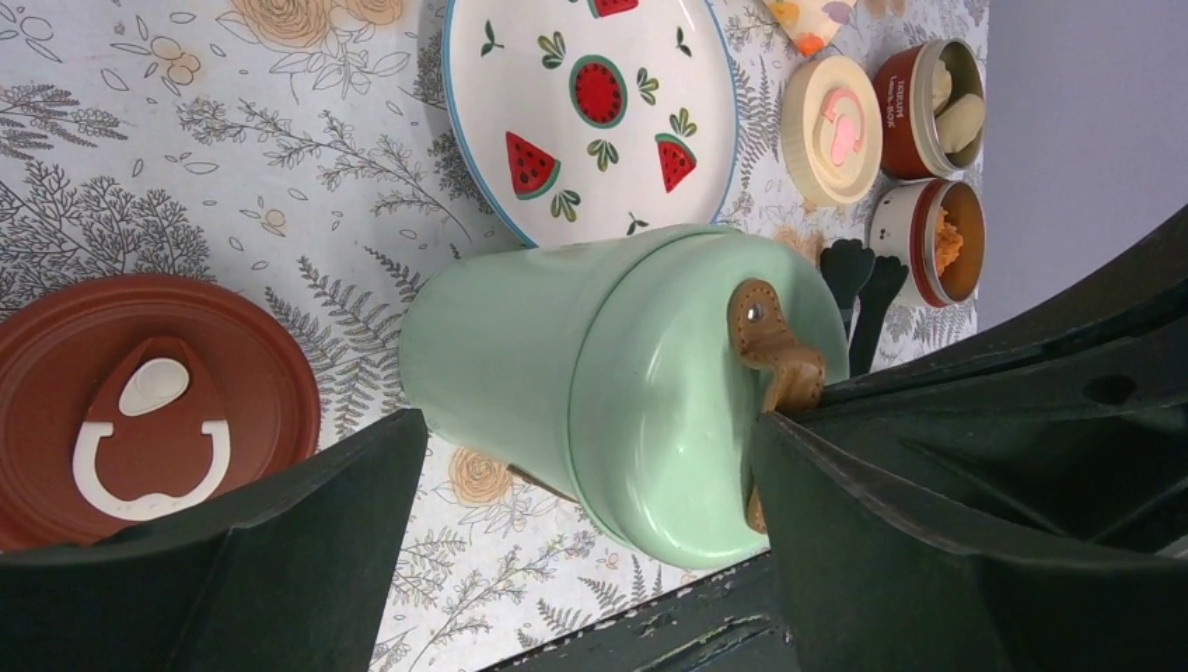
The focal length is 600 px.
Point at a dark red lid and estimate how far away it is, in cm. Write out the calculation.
Pixel: (121, 321)
Edges: (89, 281), (169, 495)
Size in the image = sqrt((169 - 89)^2 + (495 - 281)^2) = 228 px
Real size ≈ 8.2 cm
Distance from the camera = focal length * real size / size in the image = 600 * 8.2 / 228 = 21.6 cm
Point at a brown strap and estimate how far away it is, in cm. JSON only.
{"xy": [769, 349], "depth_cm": 16.9}
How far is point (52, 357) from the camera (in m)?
0.204
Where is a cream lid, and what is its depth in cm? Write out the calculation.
Pixel: (831, 126)
Edges: (820, 61), (842, 203)
Size in the image = sqrt((842 - 820)^2 + (203 - 61)^2) = 144 px
Real size ≈ 11.0 cm
Distance from the camera = focal length * real size / size in the image = 600 * 11.0 / 144 = 45.8 cm
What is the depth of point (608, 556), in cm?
38.2
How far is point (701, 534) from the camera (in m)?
0.174
